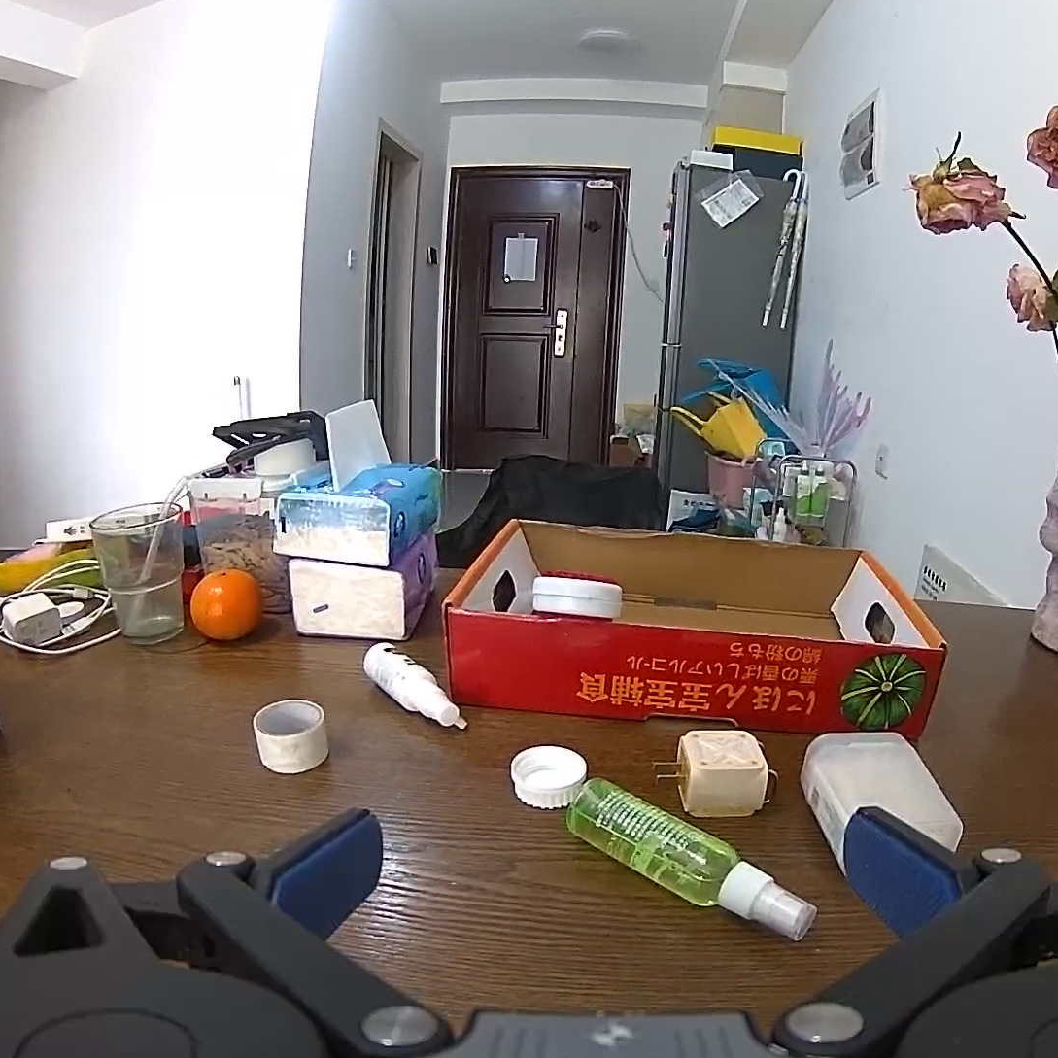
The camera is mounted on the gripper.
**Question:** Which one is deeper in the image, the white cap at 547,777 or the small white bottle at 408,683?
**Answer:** The small white bottle is deeper.

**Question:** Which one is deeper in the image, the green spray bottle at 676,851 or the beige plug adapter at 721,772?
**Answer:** The beige plug adapter is deeper.

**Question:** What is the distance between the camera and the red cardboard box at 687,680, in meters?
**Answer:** The red cardboard box at 687,680 sits about 0.467 meters away.

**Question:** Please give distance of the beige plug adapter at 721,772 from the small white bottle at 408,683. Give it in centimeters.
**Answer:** I get 21.5 centimeters.

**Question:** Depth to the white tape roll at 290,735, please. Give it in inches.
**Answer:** Close to 16.5 inches.

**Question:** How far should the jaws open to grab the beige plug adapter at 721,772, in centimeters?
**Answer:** Roughly 5.0 centimeters.

